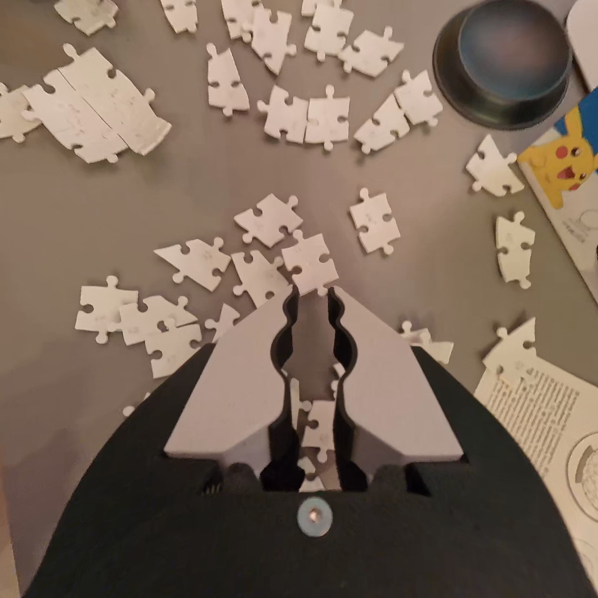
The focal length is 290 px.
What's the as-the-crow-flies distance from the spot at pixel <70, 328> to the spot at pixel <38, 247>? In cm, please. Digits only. 5.3
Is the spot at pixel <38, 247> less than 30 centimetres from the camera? Yes.
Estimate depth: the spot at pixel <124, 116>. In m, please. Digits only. 0.193
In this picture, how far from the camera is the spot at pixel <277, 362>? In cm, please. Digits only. 9.3
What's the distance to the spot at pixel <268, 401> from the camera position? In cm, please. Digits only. 7.4
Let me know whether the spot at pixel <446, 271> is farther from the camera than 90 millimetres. Yes.
